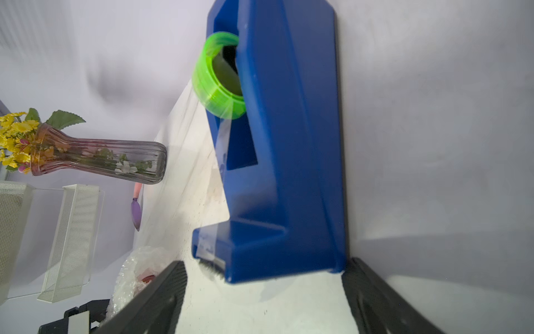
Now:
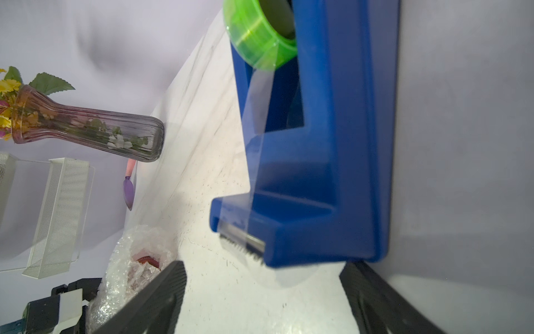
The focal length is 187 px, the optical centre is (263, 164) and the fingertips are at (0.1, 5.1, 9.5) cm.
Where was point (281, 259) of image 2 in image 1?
[236, 275]
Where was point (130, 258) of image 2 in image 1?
[134, 279]
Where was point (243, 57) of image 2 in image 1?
[210, 111]
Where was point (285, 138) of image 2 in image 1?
[246, 173]
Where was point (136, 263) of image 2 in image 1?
[140, 283]
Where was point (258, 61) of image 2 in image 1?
[223, 113]
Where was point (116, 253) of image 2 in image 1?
[121, 276]
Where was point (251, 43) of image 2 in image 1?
[214, 102]
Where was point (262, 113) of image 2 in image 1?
[224, 155]
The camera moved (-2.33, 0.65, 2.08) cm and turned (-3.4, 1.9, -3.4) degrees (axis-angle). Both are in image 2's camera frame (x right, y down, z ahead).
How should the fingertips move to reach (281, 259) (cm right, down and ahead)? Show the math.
Match in image 1: (236, 275)
Lens distortion: small
Without the rotation = (236, 275) rotated by (3.4, -1.9, 3.4) degrees = (225, 259)
Disparity in x = 225 − 281 = -56 px
Pixels from centre = 225 − 263 = -38 px
Depth = (focal length × move right − pixels from centre × move ahead) ÷ disparity = (187 × (-2.33) − (-38) × 2.08) ÷ (-56) = (-435.71 − (-79.04)) ÷ (-56) = -356.67 ÷ (-56) = 6.4 cm
Right of the camera ≈ 0.6 cm
Down from the camera ≈ 3.0 cm
Offset = (right, down, depth) − fingertips = (0.6, 3.0, 6.4) − (0.1, 5.1, 9.5) = (0.5, -2.1, -3.1) cm
Between the fingers? no
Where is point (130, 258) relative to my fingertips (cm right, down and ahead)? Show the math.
Match in image 1: (134, 279)
Lens distortion: small
Without the rotation = (134, 279) rotated by (3.4, -1.9, 3.4) degrees = (123, 259)
Disparity in x = 123 − 130 = -7 px, too small to triangulate
Depth ≈ 24.9 cm
Right of the camera ≈ -17.8 cm
Down from the camera ≈ 11.7 cm
Offset = (right, down, depth) − fingertips = (-17.8, 11.7, 24.9) − (0.1, 5.1, 9.5) = (-17.9, 6.6, 15.4) cm
Between the fingers? no
